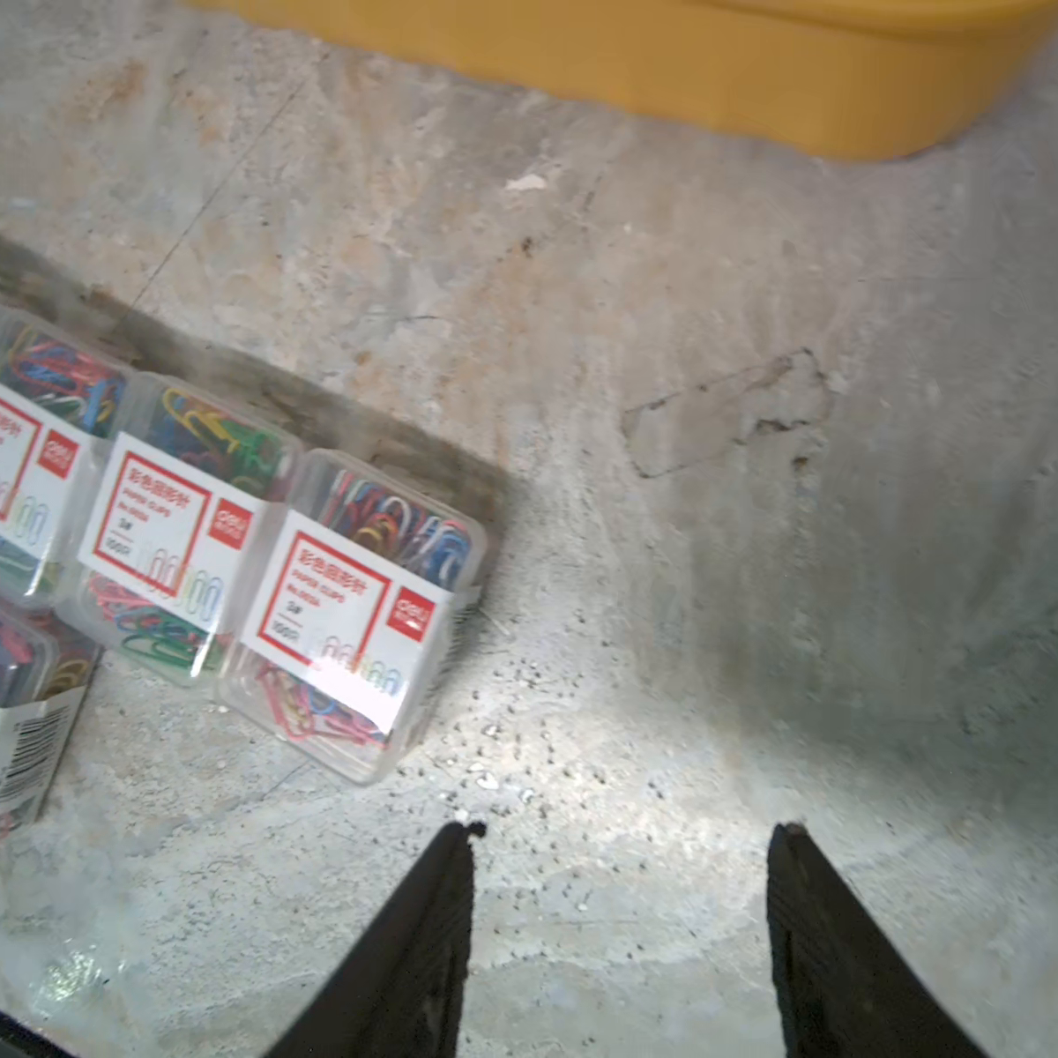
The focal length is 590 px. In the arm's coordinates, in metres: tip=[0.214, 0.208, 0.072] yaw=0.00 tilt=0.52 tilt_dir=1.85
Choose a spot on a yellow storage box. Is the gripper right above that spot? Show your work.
Yellow storage box: at (846, 78)
Going straight down, the gripper lands at: (653, 725)
Offset right in the image ≈ 0.041 m
Offset up in the image ≈ 0.135 m
Image right, in the arm's axes = (cos(yaw), sin(yaw)) = (cos(0.00), sin(0.00)) = (1.000, 0.000)
Image up, in the arm's axes = (-sin(yaw), cos(yaw)) = (0.000, 1.000)
Move = offset right * image right + offset up * image up = 0.041 * (1.000, 0.000) + 0.135 * (0.000, 1.000) = (0.041, 0.135) m
Target = tip + move = (0.214, 0.208) + (0.041, 0.135) = (0.255, 0.343) m
Distance to move = sqrt(0.041^2 + 0.135^2) = 0.141 m
Lined up (within 0.02 m)? 0.141 >= 0.02, so no
